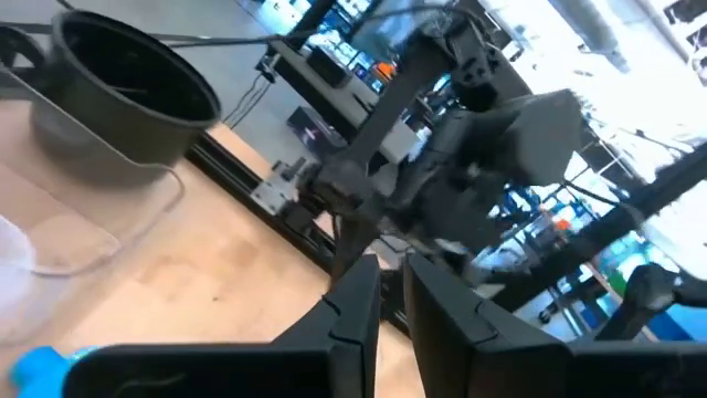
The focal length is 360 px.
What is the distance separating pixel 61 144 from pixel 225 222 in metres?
0.210

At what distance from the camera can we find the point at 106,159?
36.4 cm

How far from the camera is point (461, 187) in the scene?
0.308 metres

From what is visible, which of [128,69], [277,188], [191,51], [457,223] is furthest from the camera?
[191,51]

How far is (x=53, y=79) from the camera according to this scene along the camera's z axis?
1.097 feet

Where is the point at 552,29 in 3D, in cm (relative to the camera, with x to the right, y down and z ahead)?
(211.7, -186.6, 381.5)

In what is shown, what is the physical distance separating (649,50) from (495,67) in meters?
4.181

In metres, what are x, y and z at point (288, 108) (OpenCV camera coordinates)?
(-0.578, -0.804, 3.068)

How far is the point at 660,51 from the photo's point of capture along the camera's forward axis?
3.275 m

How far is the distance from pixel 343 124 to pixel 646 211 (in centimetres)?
62.4

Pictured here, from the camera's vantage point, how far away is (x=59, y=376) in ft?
0.795

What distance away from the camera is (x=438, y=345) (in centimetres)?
7.4

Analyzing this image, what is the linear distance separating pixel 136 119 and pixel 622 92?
459.3cm

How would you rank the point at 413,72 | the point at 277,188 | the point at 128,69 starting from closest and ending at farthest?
the point at 128,69 < the point at 413,72 < the point at 277,188

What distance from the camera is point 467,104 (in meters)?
0.341

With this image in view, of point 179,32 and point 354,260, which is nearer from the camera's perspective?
point 354,260

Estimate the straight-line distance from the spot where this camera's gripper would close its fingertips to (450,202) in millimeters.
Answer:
208

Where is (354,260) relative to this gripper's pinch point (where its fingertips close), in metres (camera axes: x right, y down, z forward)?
(-0.012, 0.030, 0.197)

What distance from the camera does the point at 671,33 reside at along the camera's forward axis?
10.340 feet

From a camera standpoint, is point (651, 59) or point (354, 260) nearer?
point (354, 260)

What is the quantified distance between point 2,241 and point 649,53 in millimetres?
4547

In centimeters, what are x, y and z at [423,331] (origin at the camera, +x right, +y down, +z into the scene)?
(1.6, 3.0, 8.4)

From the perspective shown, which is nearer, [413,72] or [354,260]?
[354,260]

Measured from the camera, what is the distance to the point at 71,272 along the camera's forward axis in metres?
0.324

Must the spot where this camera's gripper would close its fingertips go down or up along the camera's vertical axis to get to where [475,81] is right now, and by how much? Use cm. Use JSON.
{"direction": "up", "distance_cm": 13.2}

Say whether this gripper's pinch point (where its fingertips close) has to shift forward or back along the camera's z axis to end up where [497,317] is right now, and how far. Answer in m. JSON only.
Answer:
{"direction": "back", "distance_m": 0.045}

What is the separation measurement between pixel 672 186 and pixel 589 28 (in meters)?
3.999
